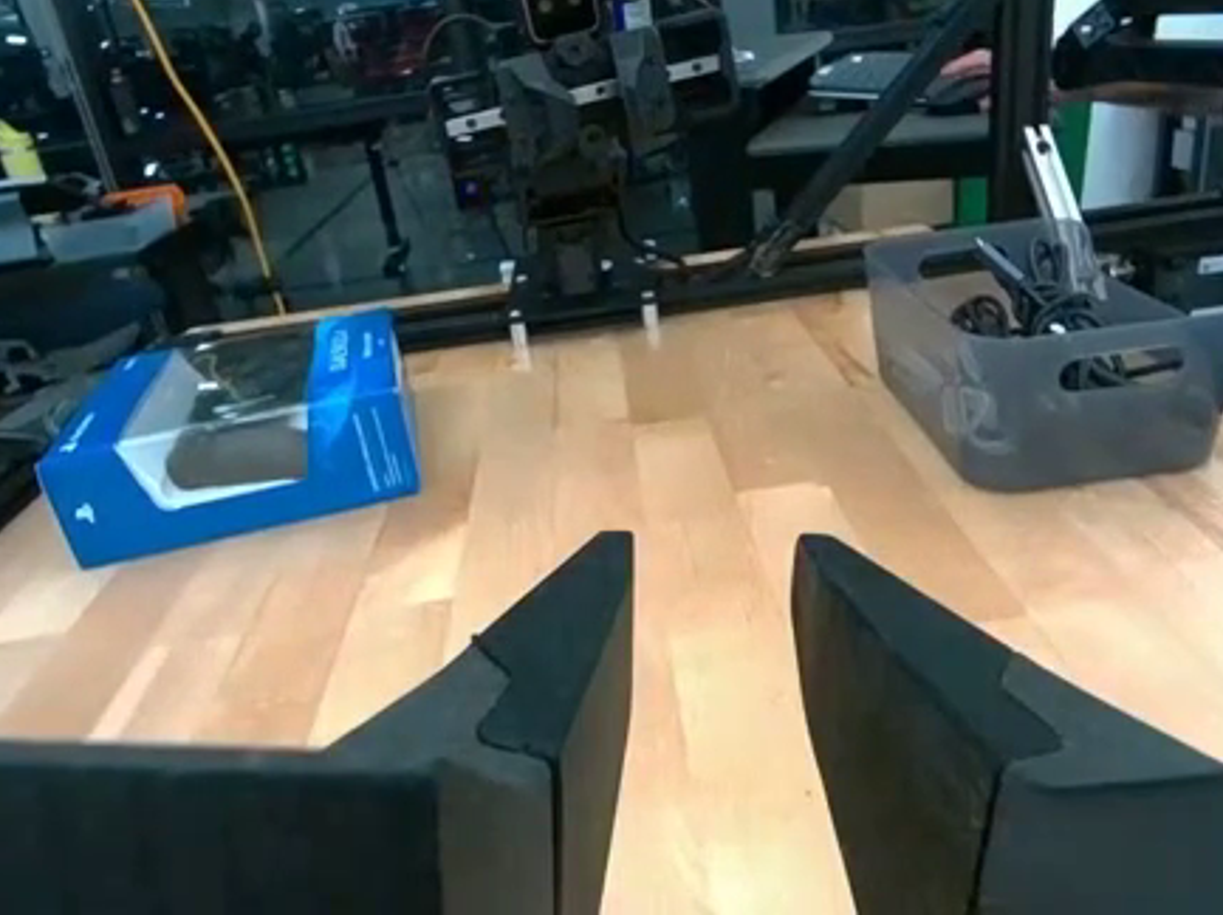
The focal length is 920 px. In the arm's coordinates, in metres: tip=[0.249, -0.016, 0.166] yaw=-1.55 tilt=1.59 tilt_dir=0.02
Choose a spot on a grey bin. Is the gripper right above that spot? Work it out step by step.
Grey bin: pixel (1029, 433)
Where the gripper would land: below the picture
Error right in the picture ≈ 0.162 m
Error up in the picture ≈ 0.308 m
Picture right, in the arm's axes = (cos(yaw), sin(yaw)) = (cos(-1.55), sin(-1.55)) = (0.021, -1.000)
Picture up, in the arm's axes = (-sin(yaw), cos(yaw)) = (1.000, 0.021)
Move = error right * picture right + error up * picture up = 0.162 * (0.021, -1.000) + 0.308 * (1.000, 0.021) = (0.311, -0.156) m
Goal = tip + move = (0.249, -0.016) + (0.311, -0.156) = (0.560, -0.172) m
Length of the move = sqrt(0.311^2 + (-0.156)^2) = 0.348 m
Lined up (within 0.02 m)? 0.348 >= 0.02, so no
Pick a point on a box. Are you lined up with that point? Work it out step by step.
Box: pixel (238, 433)
Where the gripper would land: below the picture
Error right in the picture ≈ -0.236 m
Error up in the picture ≈ 0.360 m
Picture right, in the arm's axes = (cos(yaw), sin(yaw)) = (cos(-1.55), sin(-1.55)) = (0.021, -1.000)
Picture up, in the arm's axes = (-sin(yaw), cos(yaw)) = (1.000, 0.021)
Move = error right * picture right + error up * picture up = -0.236 * (0.021, -1.000) + 0.360 * (1.000, 0.021) = (0.355, 0.244) m
Goal = tip + move = (0.249, -0.016) + (0.355, 0.244) = (0.604, 0.228) m
Length of the move = sqrt(0.355^2 + 0.244^2) = 0.431 m
Lined up (within 0.02 m)? 0.431 >= 0.02, so no
